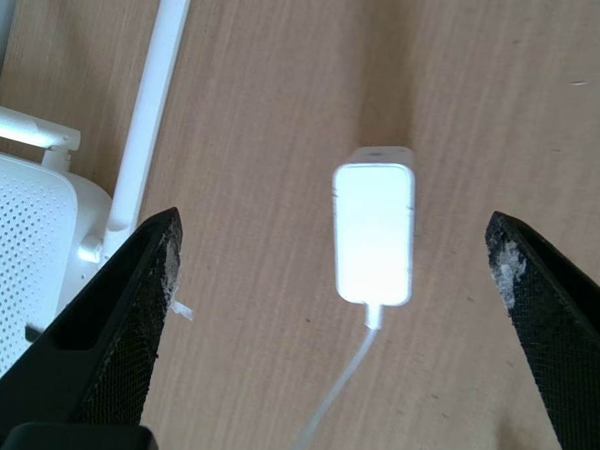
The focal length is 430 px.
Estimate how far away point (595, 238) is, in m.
0.213
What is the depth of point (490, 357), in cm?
22.6
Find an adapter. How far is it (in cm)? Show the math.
Position in the image: (375, 231)
Endpoints: (334, 226), (413, 226)
Size in the image = 413 - 334 = 79 px
True size: about 3.2 cm
Depth = focal length * true size / size in the image = 430 * 3.2 / 79 = 17.4 cm
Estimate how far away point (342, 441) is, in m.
0.248
